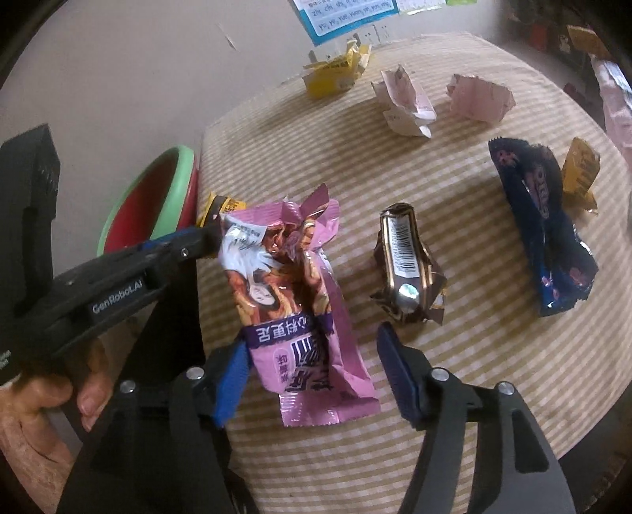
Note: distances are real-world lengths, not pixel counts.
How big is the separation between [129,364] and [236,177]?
0.798 feet

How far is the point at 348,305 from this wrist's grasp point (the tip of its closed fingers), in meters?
0.04

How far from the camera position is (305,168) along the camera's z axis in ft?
0.69

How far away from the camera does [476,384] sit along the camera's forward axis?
113mm

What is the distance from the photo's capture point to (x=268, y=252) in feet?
0.41

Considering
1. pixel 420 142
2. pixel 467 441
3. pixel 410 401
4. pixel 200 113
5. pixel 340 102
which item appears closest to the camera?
pixel 410 401

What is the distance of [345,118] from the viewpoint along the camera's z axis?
21.9 centimetres

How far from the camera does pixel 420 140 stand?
0.18 metres

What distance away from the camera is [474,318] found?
0.13 metres

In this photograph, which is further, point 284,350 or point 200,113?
point 200,113

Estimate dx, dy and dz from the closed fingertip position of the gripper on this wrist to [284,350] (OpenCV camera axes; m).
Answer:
(-0.016, 0.003, -0.020)

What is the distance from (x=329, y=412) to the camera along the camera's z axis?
11.3 cm

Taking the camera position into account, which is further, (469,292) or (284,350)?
(469,292)

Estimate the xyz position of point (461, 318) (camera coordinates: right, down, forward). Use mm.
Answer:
(91, 32, 131)

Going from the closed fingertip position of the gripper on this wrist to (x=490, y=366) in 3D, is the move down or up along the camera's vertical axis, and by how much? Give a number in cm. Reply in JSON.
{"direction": "down", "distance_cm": 2.6}

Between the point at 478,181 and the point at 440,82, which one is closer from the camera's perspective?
the point at 478,181

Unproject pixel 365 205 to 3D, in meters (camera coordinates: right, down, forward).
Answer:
(0.037, -0.047, 0.179)

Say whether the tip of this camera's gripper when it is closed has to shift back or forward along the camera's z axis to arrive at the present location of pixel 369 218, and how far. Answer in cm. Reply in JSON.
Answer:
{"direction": "forward", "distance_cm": 4.5}

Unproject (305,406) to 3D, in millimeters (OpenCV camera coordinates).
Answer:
(-6, 74, 114)

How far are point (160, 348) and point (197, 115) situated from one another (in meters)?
0.51

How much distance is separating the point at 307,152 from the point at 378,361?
0.20 m

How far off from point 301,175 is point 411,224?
12.9cm

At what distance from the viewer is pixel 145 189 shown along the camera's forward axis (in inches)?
13.93

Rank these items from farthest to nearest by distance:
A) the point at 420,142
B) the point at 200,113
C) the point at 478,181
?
the point at 200,113 → the point at 420,142 → the point at 478,181

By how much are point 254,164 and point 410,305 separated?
222mm

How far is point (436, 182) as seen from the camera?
164mm

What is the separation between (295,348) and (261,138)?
249 mm
